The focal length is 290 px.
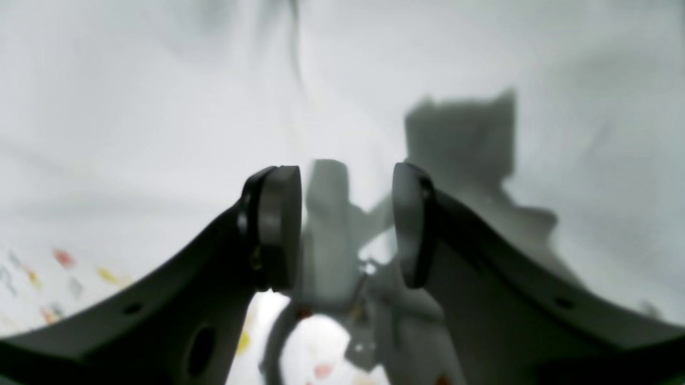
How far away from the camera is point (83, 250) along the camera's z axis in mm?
167

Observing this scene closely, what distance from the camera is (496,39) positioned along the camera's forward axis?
0.431 feet

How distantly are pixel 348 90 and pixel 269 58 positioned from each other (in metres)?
0.045

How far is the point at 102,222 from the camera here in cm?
16.7

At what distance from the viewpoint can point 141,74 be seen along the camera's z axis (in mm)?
163

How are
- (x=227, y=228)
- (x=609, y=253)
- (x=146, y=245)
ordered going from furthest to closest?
1. (x=146, y=245)
2. (x=609, y=253)
3. (x=227, y=228)

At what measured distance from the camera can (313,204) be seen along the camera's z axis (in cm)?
14.6

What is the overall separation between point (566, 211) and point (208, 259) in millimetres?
135

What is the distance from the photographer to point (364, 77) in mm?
142

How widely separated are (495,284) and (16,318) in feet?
0.842

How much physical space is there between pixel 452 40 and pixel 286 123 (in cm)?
8.8

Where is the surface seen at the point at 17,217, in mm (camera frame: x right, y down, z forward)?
(-193, 15, 171)

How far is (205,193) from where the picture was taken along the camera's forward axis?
15.6 centimetres

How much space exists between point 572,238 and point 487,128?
0.189 ft

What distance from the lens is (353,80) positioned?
0.143 metres

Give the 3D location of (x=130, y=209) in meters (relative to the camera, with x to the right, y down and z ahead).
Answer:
(-0.120, 0.009, 0.165)

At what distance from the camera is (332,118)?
14.5 cm

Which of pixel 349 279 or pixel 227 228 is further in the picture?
pixel 349 279

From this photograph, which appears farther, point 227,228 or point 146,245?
point 146,245

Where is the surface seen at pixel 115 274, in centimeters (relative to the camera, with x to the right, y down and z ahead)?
(-12.9, 4.6, 16.5)

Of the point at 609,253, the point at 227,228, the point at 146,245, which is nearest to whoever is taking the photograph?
the point at 227,228

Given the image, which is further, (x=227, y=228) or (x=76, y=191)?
(x=76, y=191)
